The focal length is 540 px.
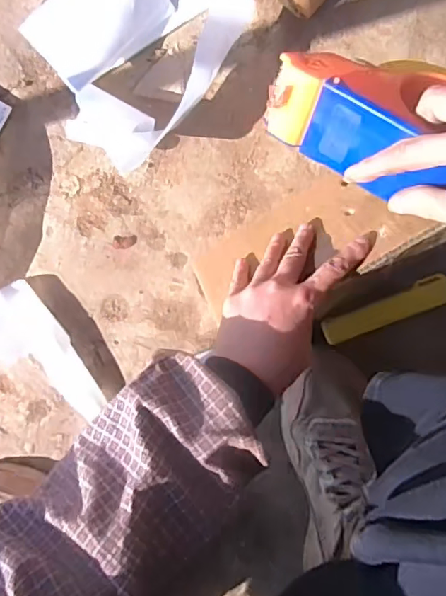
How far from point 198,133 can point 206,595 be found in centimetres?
51.7

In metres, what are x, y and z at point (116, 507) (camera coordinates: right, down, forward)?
(-0.065, 0.124, 0.350)

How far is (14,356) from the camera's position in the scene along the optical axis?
23.78 inches

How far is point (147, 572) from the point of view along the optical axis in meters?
0.354

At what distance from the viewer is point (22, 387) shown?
622 millimetres

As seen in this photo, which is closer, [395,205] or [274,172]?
[395,205]

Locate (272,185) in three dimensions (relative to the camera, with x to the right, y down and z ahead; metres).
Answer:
(0.051, -0.120, 0.564)

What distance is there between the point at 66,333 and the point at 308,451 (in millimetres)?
275

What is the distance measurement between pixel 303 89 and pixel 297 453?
0.383 m

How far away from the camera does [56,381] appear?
0.614 m

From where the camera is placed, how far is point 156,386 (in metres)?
0.382

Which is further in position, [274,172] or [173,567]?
[274,172]

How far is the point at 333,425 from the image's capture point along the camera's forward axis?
0.583 m

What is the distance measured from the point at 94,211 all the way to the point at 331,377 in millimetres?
303

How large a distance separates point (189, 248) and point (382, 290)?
211 mm

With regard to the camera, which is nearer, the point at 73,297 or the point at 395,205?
the point at 395,205

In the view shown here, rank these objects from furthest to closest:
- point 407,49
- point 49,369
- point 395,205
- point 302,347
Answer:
point 49,369 → point 407,49 → point 302,347 → point 395,205

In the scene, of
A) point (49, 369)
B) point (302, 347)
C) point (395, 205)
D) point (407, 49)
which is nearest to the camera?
point (395, 205)

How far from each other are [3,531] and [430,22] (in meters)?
0.575

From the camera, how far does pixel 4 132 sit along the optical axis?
514mm

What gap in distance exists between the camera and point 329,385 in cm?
59.6

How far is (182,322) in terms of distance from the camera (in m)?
0.606

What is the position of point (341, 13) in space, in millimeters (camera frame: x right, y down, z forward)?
(120, -289, 524)
